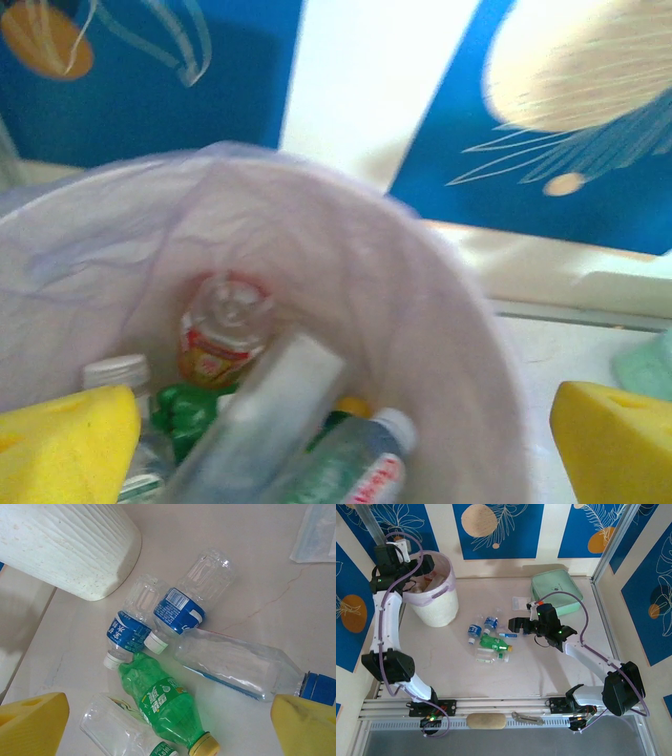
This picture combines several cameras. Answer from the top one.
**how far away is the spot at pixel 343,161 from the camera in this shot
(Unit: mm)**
~420 millimetres

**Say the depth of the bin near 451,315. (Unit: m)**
~0.232 metres

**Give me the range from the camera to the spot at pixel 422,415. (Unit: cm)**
~26.8 centimetres

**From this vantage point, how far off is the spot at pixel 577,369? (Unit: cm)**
~57.7 centimetres

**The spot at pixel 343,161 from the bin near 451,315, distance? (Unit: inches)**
~9.2 inches

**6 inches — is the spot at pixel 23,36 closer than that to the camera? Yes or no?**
no

